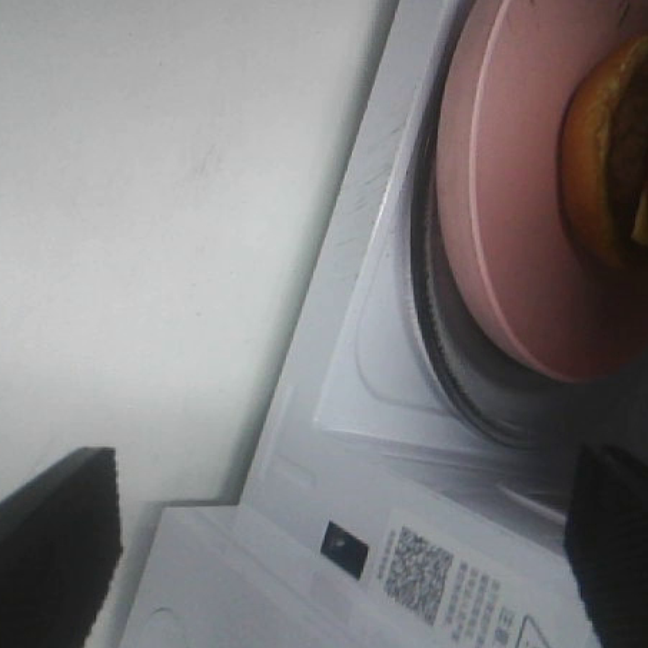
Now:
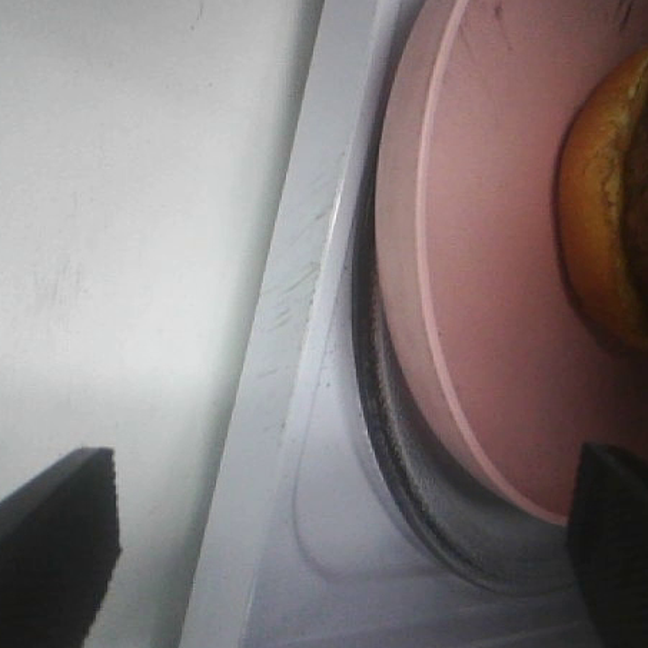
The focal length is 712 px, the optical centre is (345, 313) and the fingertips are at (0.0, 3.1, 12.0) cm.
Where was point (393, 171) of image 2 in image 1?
[455, 102]
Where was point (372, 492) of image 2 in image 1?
[409, 343]
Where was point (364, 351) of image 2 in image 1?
[417, 233]
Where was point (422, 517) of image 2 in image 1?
[446, 370]
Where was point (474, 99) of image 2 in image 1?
[511, 60]
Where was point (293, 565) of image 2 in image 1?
[353, 380]
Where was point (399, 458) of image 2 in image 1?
[431, 319]
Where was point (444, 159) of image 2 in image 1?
[490, 101]
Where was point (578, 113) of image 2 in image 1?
[583, 79]
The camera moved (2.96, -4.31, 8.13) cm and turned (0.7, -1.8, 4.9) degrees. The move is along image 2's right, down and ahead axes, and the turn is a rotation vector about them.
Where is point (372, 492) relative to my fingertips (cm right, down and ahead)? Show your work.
In image 1: (409, 343)
Lens distortion: small
Without the rotation = (409, 343) rotated by (-0.7, 1.8, -4.9) degrees = (434, 345)
Parallax in y = 345 − 492 = -147 px
Pixels from centre = 345 − 313 = 32 px
Depth = (focal length × move down − pixels from centre × move ahead) / parallax = (712 × (-4.31) − 32 × 8.13) / (-147) = (-3068.72 − 260.16) / (-147) = -3328.88 / (-147) = 22.6 cm
Right of the camera = (x − centre x) × depth / focal length = (372 − 345) × 22.6 / 712 = 0.9 cm
Down from the camera = (y − centre y) × depth / focal length = (492 − 313) × 22.6 / 712 = 5.7 cm
From the fingertips = (right, down, depth) − fingertips = (0.9, 5.7, 22.6) − (0.0, 3.1, 12.0) = (0.9, 2.6, 10.6) cm
Between the fingers? no
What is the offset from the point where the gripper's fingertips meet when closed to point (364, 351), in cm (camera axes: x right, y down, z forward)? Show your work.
In image 1: (417, 233)
Lens distortion: small
Without the rotation = (417, 233) rotated by (-0.7, 1.8, -4.9) degrees = (433, 235)
Parallax in y = 235 − 351 = -116 px
Pixels from centre = 235 − 313 = -78 px
Depth = (focal length × move down − pixels from centre × move ahead) / parallax = (712 × (-4.31) − (-78) × 8.13) / (-116) = (-3068.72 − (-634.14)) / (-116) = -2434.58 / (-116) = 21.0 cm
Right of the camera = (x − centre x) × depth / focal length = (364 − 345) × 21.0 / 712 = 0.6 cm
Down from the camera = (y − centre y) × depth / focal length = (351 − 313) × 21.0 / 712 = 1.1 cm
From the fingertips = (right, down, depth) − fingertips = (0.6, 1.1, 21.0) − (0.0, 3.1, 12.0) = (0.6, -2.0, 9.0) cm
Between the fingers? no
